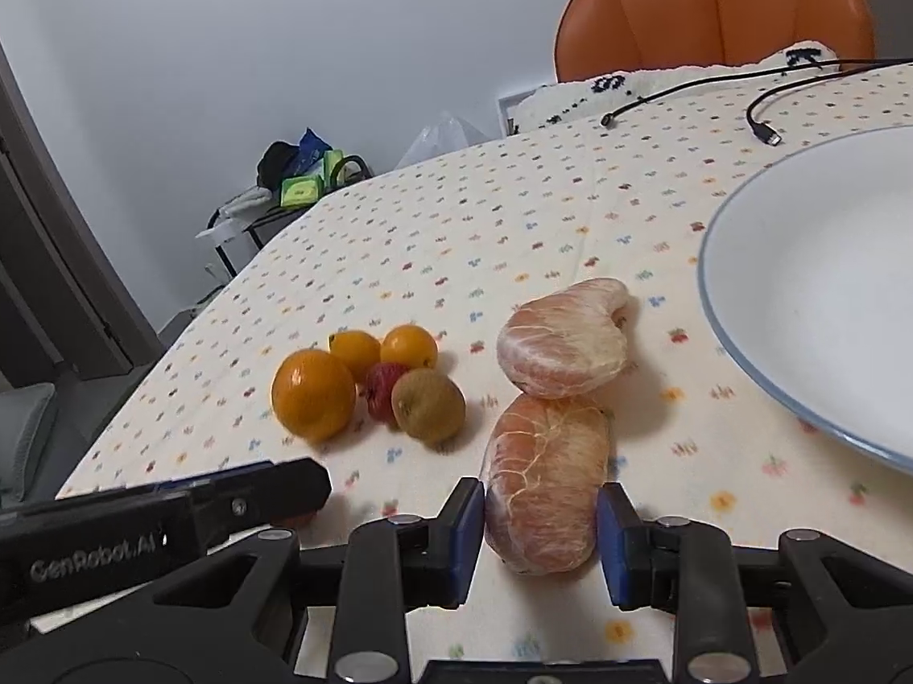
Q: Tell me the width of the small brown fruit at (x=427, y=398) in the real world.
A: About 2.8 centimetres
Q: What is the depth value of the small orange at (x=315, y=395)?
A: About 22.7 centimetres
